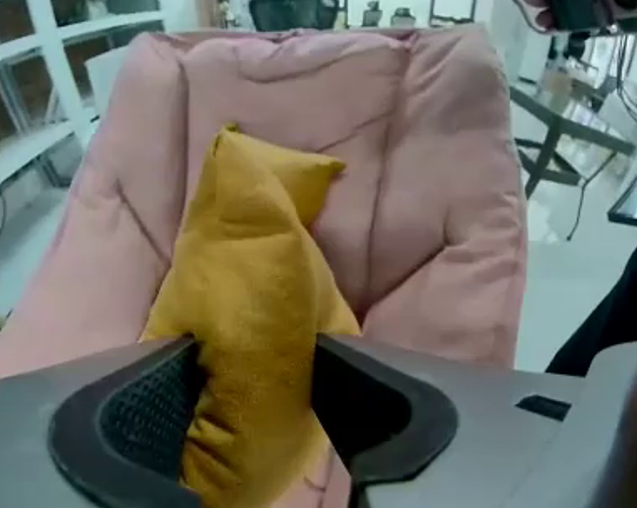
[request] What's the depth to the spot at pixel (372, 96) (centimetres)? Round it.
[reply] 34 centimetres
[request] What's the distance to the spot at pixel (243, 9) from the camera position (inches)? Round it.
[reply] 99 inches
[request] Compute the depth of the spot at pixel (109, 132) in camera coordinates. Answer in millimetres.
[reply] 289 millimetres
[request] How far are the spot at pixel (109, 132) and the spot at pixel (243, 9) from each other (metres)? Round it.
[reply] 4.06 metres
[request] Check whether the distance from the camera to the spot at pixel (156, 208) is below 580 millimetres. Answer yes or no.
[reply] Yes
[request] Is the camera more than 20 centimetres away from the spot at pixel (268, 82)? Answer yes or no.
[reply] Yes
